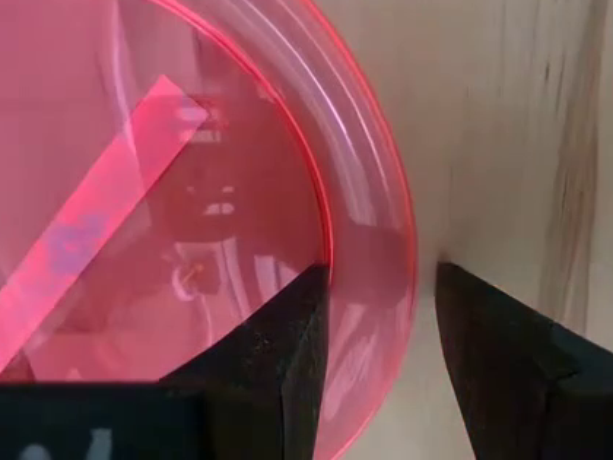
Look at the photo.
(1) Horizontal and vertical move so the jaws point at the round translucent pink plastic plate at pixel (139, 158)? Measure in metres. A rough figure will do.
Solution: In the wrist camera view, aligning the jaws with the round translucent pink plastic plate takes a move of 0.05 metres to the left and 0.03 metres up.
